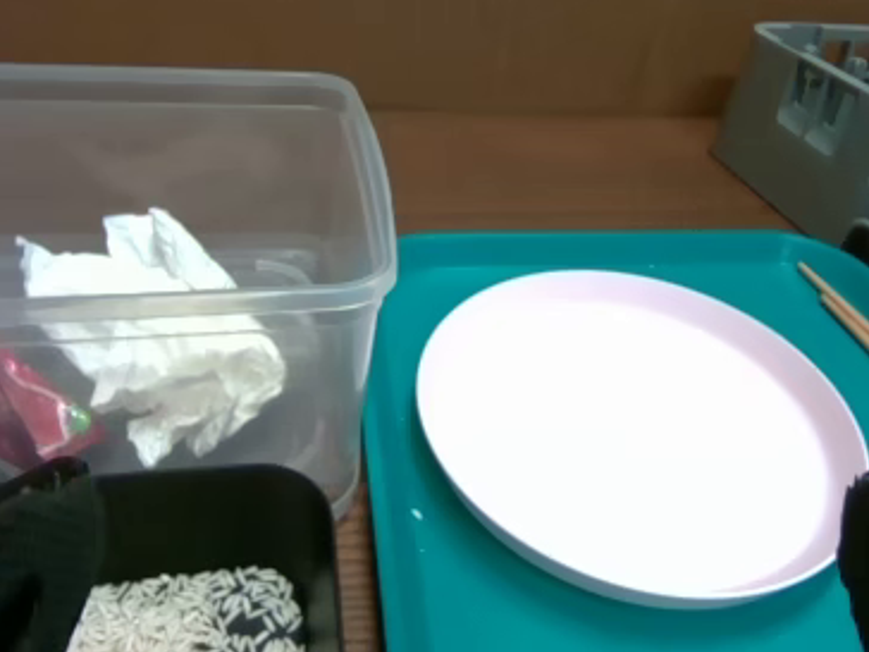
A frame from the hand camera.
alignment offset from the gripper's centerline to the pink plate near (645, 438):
Right by 3 inches and down by 6 inches
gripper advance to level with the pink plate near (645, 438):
7 inches
